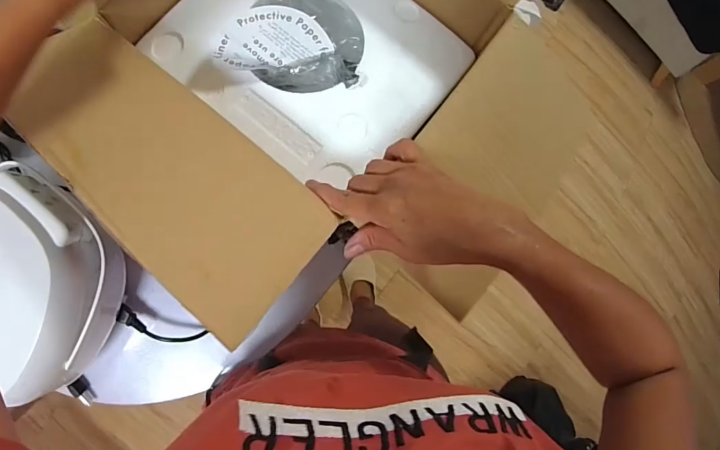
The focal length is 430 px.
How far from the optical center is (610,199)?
1440 millimetres

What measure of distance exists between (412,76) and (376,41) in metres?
0.055

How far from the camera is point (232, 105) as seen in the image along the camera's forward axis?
1.352 feet

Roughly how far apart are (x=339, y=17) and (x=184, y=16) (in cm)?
19.4

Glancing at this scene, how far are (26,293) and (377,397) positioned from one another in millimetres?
343

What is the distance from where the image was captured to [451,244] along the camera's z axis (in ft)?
0.897

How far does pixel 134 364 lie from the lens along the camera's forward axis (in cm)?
51.7

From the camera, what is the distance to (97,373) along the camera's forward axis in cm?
50.3

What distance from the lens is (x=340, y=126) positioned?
0.432 metres

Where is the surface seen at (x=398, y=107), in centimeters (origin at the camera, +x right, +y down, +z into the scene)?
(4.3, -12.3, 43.9)

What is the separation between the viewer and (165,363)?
1.730 feet

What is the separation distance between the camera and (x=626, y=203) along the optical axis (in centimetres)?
146.2

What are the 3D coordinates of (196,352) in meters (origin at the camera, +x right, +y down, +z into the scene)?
(-0.219, 0.177, 0.536)

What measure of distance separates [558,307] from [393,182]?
14.9cm

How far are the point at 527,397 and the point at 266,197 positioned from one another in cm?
118.7

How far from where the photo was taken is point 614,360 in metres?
0.279

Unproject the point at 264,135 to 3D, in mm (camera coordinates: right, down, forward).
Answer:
(-94, -91, 417)
